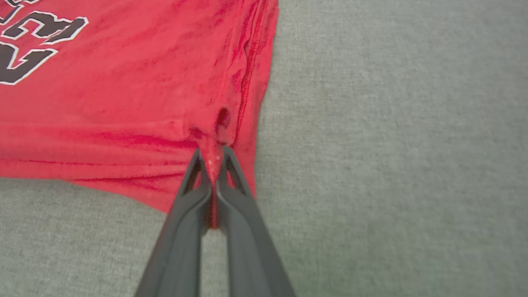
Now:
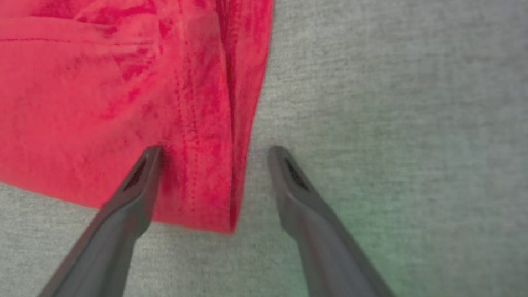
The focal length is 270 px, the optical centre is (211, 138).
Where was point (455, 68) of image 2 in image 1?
out of view
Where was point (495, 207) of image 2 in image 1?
out of view
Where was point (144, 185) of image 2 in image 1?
on the gripper
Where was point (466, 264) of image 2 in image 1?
out of view
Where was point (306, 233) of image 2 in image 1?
on the gripper
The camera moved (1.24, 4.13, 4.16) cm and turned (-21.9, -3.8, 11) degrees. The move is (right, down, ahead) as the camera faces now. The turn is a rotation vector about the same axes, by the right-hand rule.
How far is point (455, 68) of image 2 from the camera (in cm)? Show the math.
In image 1: out of view, so can't triangulate
Estimated depth ≈ 8.4 cm
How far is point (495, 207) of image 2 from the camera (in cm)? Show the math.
In image 1: out of view, so can't triangulate
Estimated depth ≈ 8.1 cm
